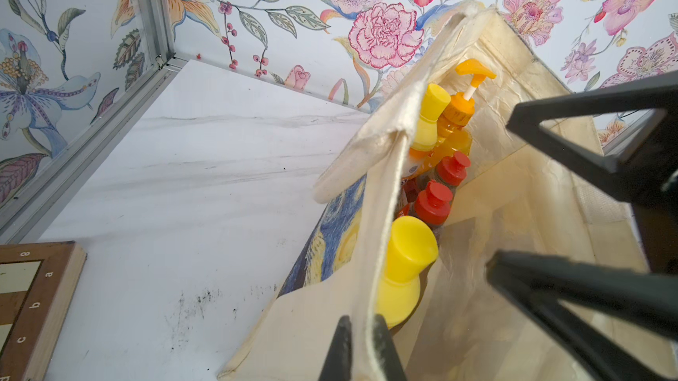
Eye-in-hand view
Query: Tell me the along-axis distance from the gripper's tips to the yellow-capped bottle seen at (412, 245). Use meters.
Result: 0.039
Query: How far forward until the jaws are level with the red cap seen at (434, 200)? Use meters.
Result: 0.128
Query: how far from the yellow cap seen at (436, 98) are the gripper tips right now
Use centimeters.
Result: 21.9
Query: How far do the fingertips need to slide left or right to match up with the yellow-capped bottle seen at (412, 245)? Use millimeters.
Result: 24 right
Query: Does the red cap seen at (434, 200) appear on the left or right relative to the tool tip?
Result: right
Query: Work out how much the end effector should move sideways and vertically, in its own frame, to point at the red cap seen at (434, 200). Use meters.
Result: 0.059 right, then 0.024 down
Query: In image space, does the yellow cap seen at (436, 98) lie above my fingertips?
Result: yes
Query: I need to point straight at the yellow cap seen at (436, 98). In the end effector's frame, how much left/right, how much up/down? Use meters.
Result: 0.072 right, then 0.039 up
